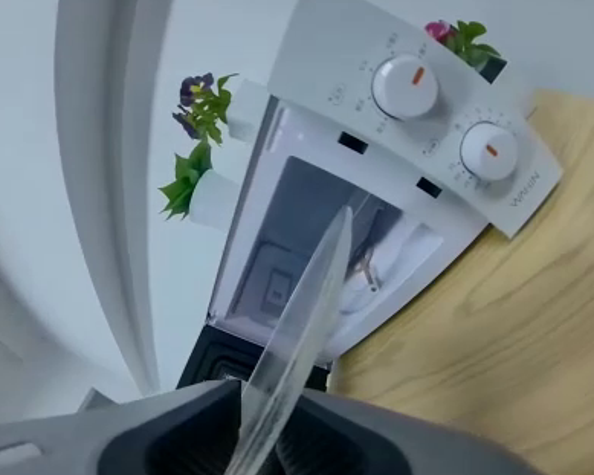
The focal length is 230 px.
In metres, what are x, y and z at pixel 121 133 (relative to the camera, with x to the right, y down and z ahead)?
(-0.459, -0.300, 0.505)

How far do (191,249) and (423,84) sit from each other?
2.386 ft

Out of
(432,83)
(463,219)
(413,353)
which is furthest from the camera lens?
(413,353)

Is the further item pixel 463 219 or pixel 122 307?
pixel 122 307

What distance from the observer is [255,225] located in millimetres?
244

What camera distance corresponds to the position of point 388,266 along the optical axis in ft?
1.036

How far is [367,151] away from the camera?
0.193 meters

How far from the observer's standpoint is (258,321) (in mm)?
382

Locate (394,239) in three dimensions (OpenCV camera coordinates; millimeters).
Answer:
(146, 0, 339)

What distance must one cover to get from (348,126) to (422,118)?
0.050 meters

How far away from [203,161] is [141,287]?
79.5 centimetres

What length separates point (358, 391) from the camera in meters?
0.302

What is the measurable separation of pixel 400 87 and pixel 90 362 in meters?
2.870

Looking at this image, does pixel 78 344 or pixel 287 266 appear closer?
pixel 287 266

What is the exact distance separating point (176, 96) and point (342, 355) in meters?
0.647

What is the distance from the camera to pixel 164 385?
1.768m

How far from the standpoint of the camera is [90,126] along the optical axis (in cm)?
43.9

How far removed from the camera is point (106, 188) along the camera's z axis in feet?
1.938

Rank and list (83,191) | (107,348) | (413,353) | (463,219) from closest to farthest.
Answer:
1. (463,219)
2. (413,353)
3. (83,191)
4. (107,348)

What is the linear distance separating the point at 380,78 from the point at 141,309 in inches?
50.33

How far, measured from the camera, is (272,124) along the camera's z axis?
188 millimetres

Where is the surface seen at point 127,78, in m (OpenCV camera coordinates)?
(-0.389, -0.405, 0.427)

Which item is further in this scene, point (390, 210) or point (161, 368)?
point (161, 368)
